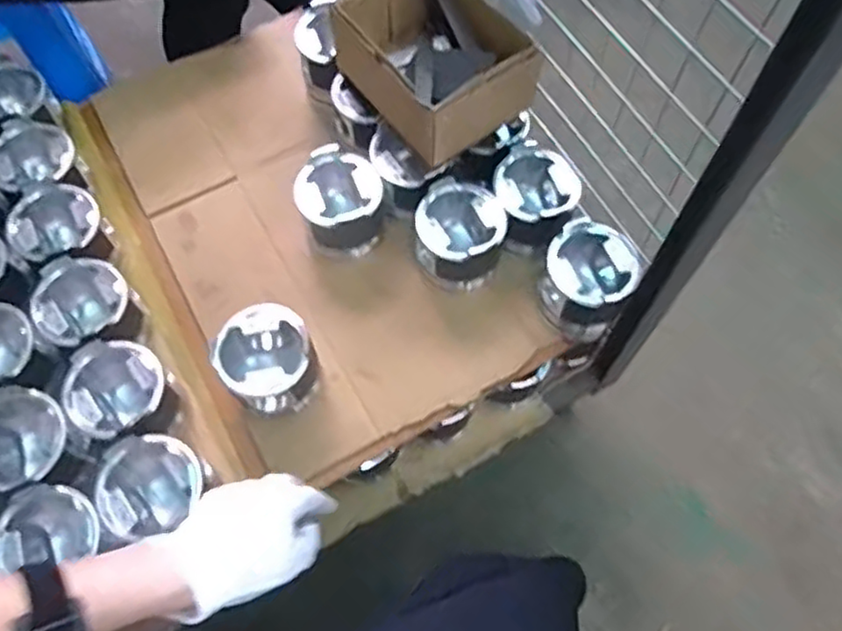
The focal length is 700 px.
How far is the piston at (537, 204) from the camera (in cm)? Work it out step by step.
Endpoints: (527, 142), (527, 252)
Real size ≈ 13.2 cm
Size in the image = 252 - 142 = 110 px
Depth = focal length · real size / size in the image = 700 · 13.2 / 110 = 84.0 cm
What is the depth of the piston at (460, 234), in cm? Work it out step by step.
Endpoints: (452, 177), (452, 288)
Real size ≈ 13.0 cm
Size in the image = 288 - 177 = 111 px
Depth = focal length · real size / size in the image = 700 · 13.0 / 111 = 82.0 cm
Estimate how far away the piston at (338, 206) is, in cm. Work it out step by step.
Endpoints: (336, 143), (336, 253)
Real size ≈ 13.1 cm
Size in the image = 253 - 143 = 110 px
Depth = focal length · real size / size in the image = 700 · 13.1 / 110 = 83.4 cm
